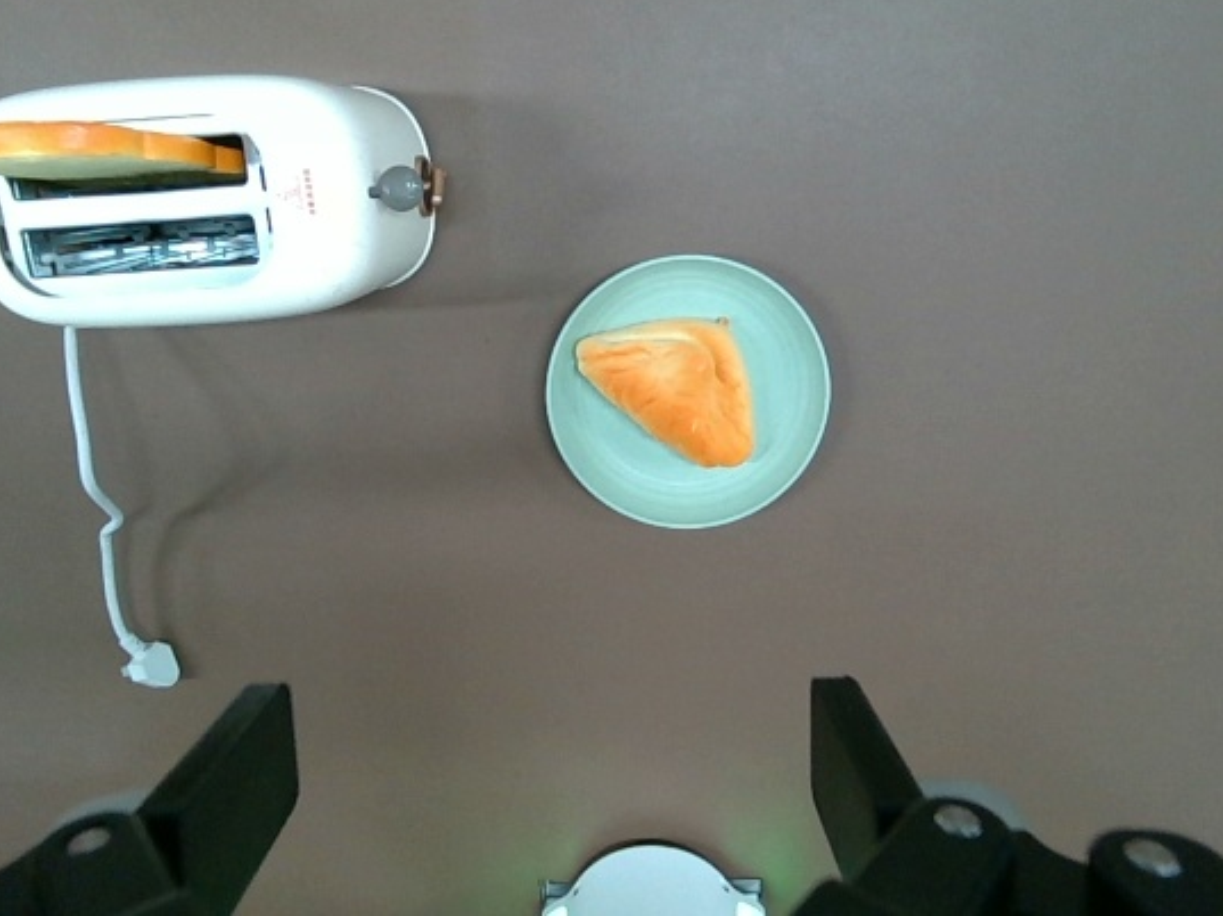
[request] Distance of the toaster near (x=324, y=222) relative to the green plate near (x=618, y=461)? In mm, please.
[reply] 284 millimetres
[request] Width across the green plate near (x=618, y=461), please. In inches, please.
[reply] 7.9 inches
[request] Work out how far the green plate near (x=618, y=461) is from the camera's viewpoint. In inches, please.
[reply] 25.5 inches
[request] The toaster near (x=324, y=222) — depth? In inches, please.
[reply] 18.0 inches
